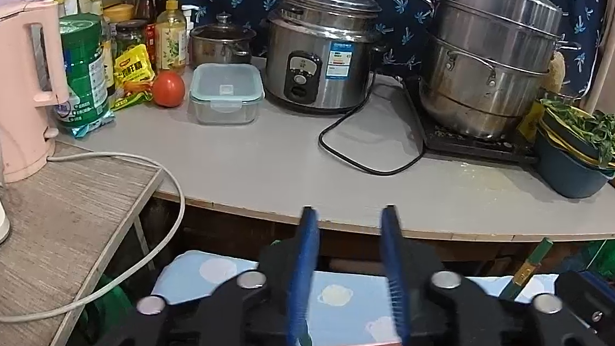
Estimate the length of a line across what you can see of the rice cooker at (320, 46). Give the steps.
Physical span ≈ 22.8 cm
Edge pixels: (268, 42), (375, 52)
Span in pixels = √((375 - 268)² + (52 - 42)²) = 107 px
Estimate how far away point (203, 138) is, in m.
0.577
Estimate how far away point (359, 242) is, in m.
0.523
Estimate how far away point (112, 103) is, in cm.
59.4
